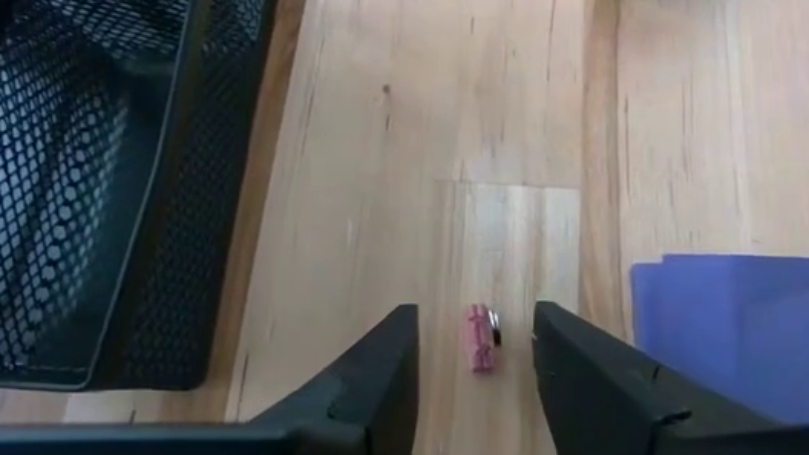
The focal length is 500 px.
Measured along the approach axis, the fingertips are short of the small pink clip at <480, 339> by 0.5 inches.
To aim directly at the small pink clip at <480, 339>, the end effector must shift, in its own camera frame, down.
